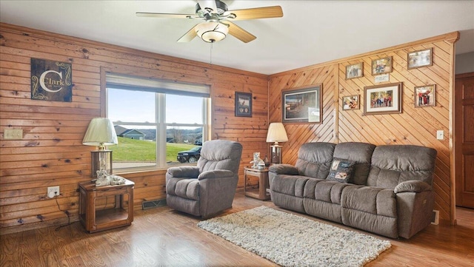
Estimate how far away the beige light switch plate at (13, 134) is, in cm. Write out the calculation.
Opposite edges: (3, 133), (23, 134)
Real span ≈ 23.0 cm
Apparent span = √((23 − 3)² + (134 − 133)²) = 20 px
Focal length ≈ 270 px
Depth = focal length × real span ÷ apparent span = 270 × 23.0 ÷ 20 = 310.5 cm
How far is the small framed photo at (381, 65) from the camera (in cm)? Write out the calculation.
Opposite edges: (371, 65), (392, 65)
Real span ≈ 31.7 cm
Apparent span = 392 − 371 = 21 px
Depth = focal length × real span ÷ apparent span = 270 × 31.7 ÷ 21 = 407.6 cm
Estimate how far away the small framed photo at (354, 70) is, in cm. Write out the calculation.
Opposite edges: (345, 70), (363, 71)
Real span ≈ 28.9 cm
Apparent span = √((363 − 345)² + (71 − 70)²) = 18 px
Depth = focal length × real span ÷ apparent span = 270 × 28.9 ÷ 18 = 433.5 cm
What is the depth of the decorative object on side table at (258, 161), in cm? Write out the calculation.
Opposite edges: (258, 152), (258, 169)
Real span ≈ 30.9 cm
Apparent span = 169 − 152 = 17 px
Depth = focal length × real span ÷ apparent span = 270 × 30.9 ÷ 17 = 490.8 cm
